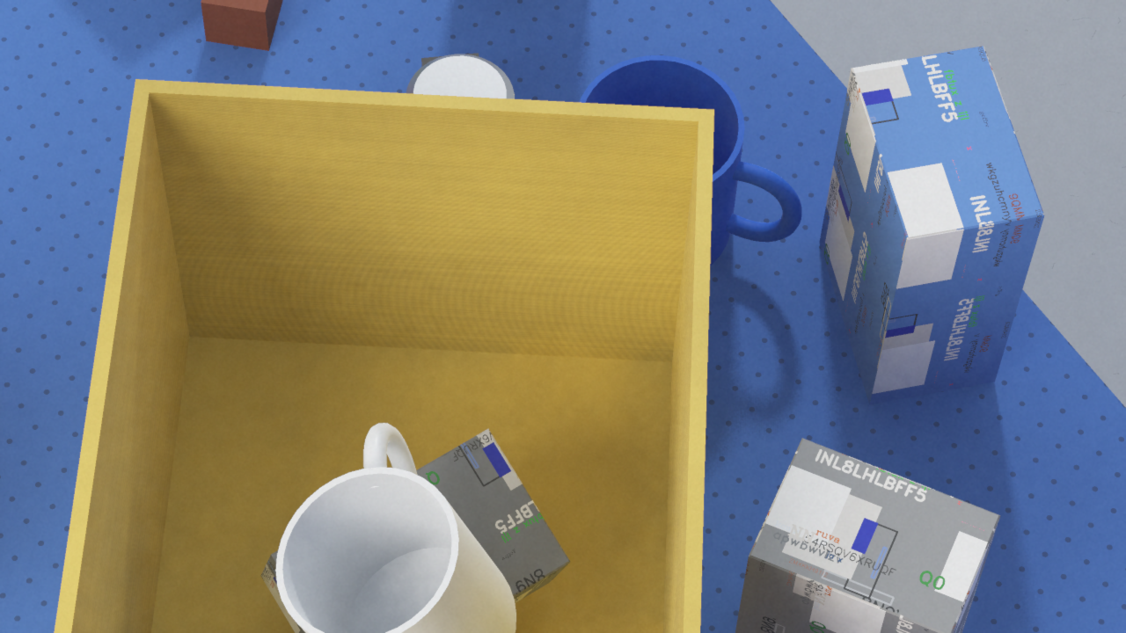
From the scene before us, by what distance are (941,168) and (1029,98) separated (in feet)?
3.915

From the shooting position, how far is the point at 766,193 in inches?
62.48

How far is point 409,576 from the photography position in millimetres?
1348

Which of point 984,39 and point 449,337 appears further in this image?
point 984,39

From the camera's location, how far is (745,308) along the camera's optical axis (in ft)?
5.087

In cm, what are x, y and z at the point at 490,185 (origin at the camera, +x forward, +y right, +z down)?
(139.6, -3.4, -6.1)

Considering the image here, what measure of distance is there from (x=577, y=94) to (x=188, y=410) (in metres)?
0.279

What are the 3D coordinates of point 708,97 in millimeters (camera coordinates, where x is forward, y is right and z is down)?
(1534, 74, -112)

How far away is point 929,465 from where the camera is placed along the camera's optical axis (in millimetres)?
1506

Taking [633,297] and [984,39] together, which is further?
[984,39]

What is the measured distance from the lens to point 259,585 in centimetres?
146.0

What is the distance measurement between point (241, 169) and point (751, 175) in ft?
0.875

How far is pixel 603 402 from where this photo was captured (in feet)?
4.977

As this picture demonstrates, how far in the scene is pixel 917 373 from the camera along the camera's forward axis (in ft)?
4.933

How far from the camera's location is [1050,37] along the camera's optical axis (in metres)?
2.607

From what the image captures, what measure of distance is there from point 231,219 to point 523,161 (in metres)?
0.152

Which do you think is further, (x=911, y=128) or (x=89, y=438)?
(x=911, y=128)
